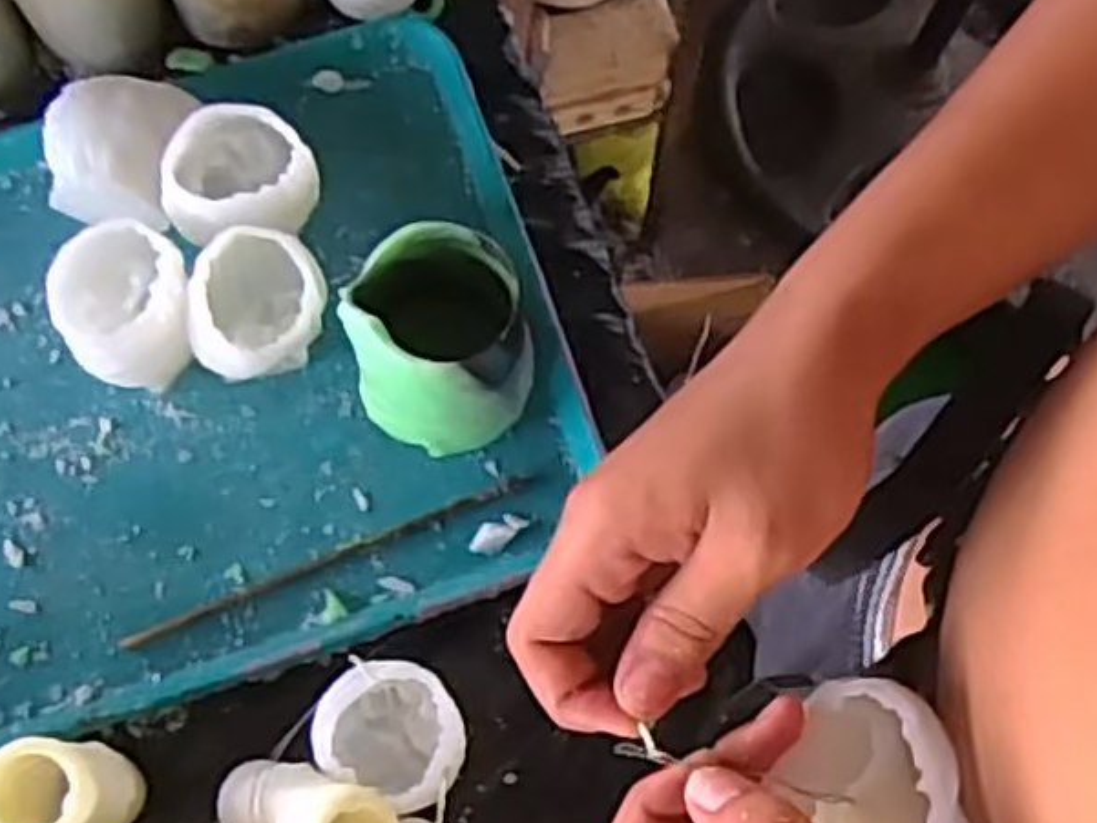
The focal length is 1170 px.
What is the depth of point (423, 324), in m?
0.560
